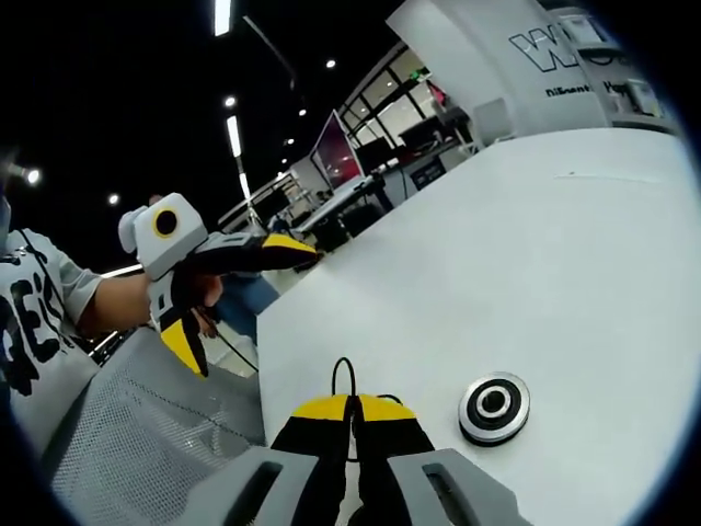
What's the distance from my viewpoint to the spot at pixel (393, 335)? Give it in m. Somewhere near 0.22 m.
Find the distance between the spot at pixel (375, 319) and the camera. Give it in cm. Around 26 cm.
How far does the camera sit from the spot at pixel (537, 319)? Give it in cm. It's about 13 cm away.
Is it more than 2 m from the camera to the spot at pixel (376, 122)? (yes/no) Yes.
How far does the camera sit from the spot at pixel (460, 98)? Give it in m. Maybe 1.56 m.
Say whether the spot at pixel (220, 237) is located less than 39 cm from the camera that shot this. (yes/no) Yes.
